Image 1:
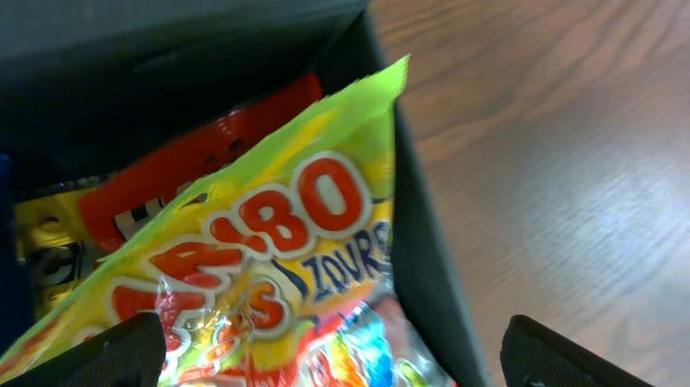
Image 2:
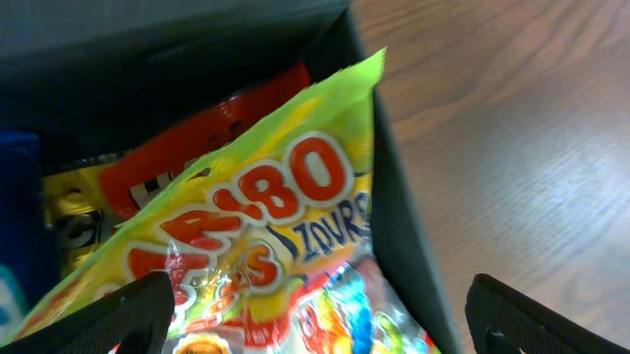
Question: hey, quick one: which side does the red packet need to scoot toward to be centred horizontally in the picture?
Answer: right

